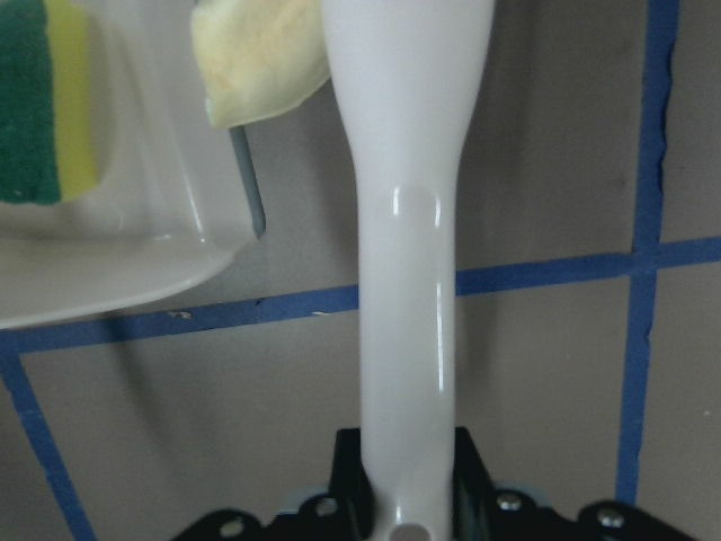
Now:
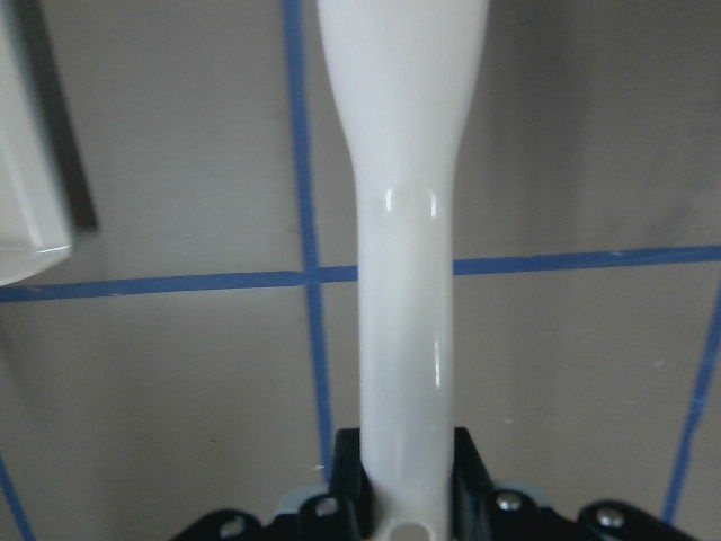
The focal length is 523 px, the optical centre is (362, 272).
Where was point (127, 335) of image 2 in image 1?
hidden
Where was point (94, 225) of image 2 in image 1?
hidden
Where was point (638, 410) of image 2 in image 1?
out of view
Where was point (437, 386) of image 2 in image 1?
moved
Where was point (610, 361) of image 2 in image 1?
out of view
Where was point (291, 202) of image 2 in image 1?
out of view
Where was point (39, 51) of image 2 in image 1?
out of view
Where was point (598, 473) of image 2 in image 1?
out of view
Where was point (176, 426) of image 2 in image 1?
hidden
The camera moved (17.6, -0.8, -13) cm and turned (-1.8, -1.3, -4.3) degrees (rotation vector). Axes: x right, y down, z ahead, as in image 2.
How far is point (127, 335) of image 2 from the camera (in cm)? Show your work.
Same point in image 1: hidden, so can't triangulate
Estimated depth: about 33.5 cm
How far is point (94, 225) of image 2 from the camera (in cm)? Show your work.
Same point in image 1: hidden, so can't triangulate
Estimated depth: about 30.6 cm
